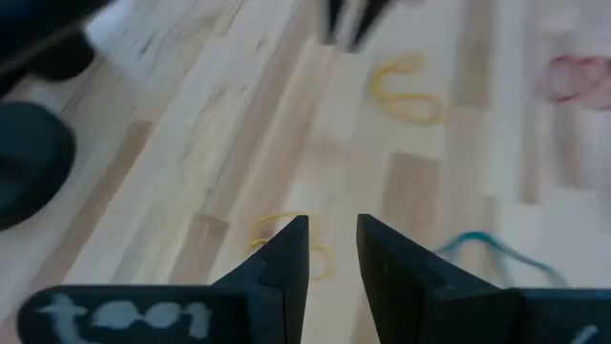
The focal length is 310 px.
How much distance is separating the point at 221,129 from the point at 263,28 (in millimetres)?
164

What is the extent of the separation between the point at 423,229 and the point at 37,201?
1.240ft

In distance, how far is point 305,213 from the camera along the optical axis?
29.2cm

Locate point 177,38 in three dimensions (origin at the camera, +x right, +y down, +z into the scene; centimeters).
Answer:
(-17.6, -18.4, 41.4)

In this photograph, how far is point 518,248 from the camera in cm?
26.2

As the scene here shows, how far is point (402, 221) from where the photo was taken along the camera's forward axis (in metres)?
0.281

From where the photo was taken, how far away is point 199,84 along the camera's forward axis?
0.375 m

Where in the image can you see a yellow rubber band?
(259,244)

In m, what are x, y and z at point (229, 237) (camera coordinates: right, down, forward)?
(-0.073, 0.058, 0.287)

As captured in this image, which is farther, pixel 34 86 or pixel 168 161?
pixel 34 86

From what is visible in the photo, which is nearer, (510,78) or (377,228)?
(377,228)

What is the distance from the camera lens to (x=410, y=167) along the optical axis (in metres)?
0.304

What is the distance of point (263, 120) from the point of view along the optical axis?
34.3 centimetres

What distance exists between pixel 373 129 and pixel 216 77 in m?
0.201

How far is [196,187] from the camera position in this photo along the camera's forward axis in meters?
0.313

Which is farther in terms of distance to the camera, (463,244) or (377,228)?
(463,244)

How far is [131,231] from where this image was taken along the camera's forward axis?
0.976ft

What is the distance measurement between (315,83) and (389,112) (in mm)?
92
